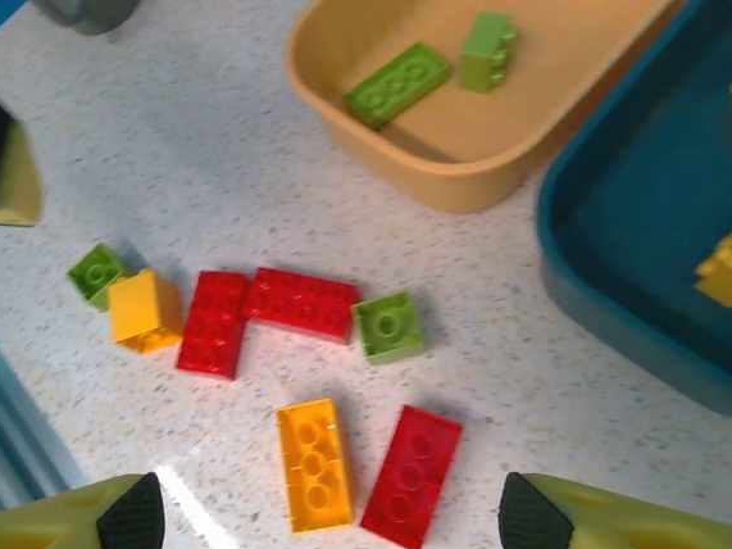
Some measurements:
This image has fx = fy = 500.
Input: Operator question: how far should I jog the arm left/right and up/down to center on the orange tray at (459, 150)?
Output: 3.2 in to the right and 1.0 in up should do it.
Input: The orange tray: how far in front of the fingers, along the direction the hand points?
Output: Around 10.1 in to go.
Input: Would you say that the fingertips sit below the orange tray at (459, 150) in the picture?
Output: Yes.
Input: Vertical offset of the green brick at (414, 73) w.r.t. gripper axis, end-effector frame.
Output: 2.7 in up in the tool frame.
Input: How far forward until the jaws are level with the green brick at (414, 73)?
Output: 11.7 in.
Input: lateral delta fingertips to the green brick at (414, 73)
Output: Roughly 2.3 in to the right.
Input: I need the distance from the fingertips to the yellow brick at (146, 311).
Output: Estimated at 9.2 in.
